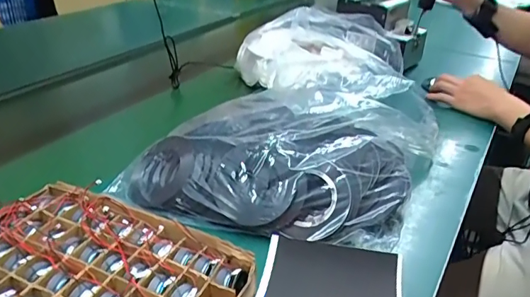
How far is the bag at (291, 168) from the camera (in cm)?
65.1
